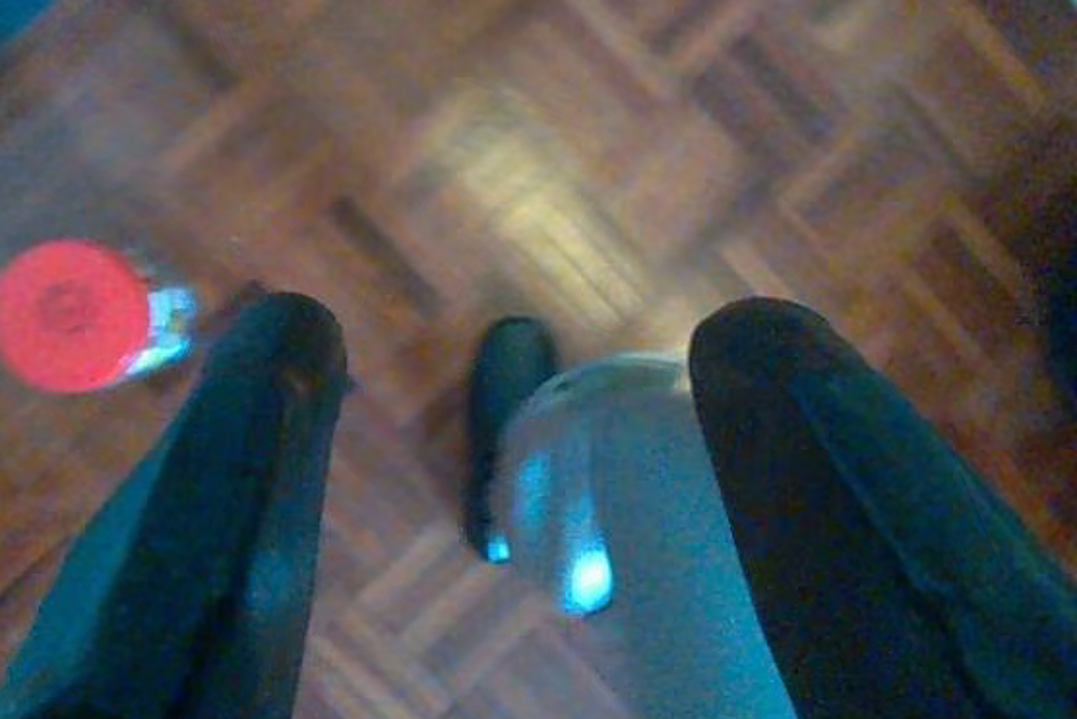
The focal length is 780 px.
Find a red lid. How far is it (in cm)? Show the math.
Position in the image: (66, 328)
Edge pixels: (67, 241), (67, 392)
Span in the image = 392 - 241 = 151 px
True span ≈ 9.5 cm
Distance from the camera = focal length · true span / span in the image = 780 · 9.5 / 151 = 49.1 cm
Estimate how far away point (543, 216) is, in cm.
65.7
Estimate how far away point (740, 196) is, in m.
0.663
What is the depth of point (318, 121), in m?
0.642
